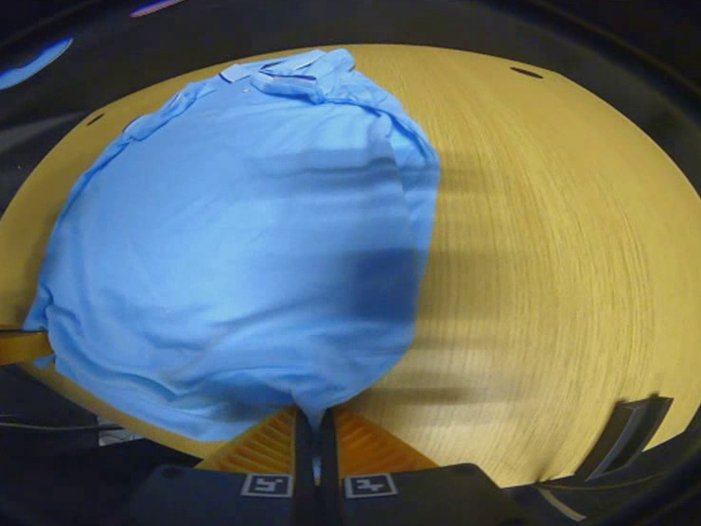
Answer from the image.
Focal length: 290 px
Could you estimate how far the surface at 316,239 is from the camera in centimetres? 18.9 centimetres.
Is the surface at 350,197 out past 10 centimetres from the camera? Yep.
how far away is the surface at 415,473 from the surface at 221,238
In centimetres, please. 20.0 centimetres.
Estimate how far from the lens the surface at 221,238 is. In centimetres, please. 19.5 centimetres.
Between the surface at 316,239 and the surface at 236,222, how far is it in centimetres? 6.4 centimetres.
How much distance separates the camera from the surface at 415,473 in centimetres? 6.3 centimetres.
